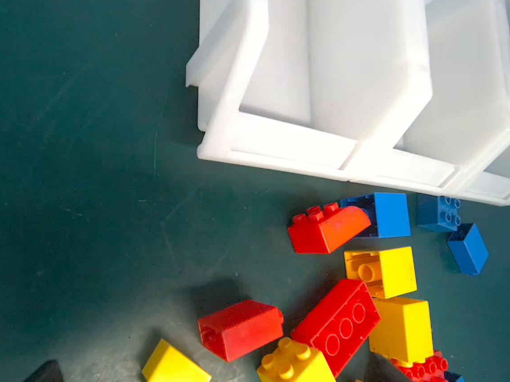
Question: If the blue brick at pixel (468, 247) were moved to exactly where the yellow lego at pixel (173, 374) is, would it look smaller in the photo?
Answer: No.

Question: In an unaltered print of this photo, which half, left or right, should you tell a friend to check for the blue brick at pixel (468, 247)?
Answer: Right.

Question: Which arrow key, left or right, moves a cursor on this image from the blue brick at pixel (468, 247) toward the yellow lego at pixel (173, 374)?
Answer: Left.

